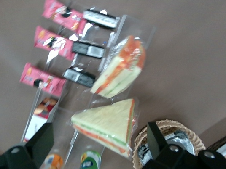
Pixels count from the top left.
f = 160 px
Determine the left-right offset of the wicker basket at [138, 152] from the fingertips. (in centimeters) Right: 9.2cm
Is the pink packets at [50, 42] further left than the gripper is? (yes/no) Yes
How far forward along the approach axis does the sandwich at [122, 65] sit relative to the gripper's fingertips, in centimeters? Approximately 11.8cm
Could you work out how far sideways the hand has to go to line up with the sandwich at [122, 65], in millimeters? Right: 26mm
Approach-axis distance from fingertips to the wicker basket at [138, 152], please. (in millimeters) Approximately 315mm
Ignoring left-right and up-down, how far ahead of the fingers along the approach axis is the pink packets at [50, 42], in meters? Approximately 0.296m
